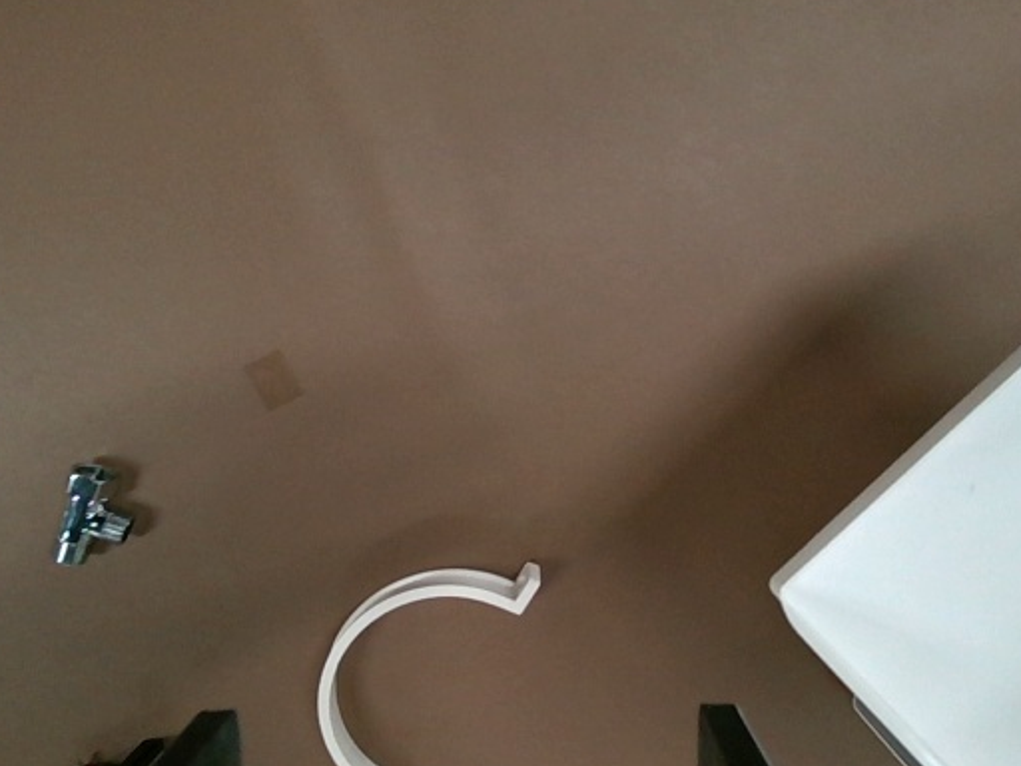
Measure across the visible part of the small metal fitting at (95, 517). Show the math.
Physical size ≈ 3.7 cm
Opposite edges: (64, 511), (132, 524)
Size in pixels = √((132 − 64)² + (524 − 511)²) = 69 px
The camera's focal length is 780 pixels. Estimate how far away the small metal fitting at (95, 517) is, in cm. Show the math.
Distance = focal length × physical size ÷ size in pixels = 780 × 3.7 ÷ 69 = 41.8 cm
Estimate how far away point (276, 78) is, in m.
0.413
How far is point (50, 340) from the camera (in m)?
0.428
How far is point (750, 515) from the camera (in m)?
0.489
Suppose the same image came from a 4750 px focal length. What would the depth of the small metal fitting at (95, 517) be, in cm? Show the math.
Distance = focal length × physical size ÷ size in pixels = 4750 × 3.7 ÷ 69 = 254.7 cm
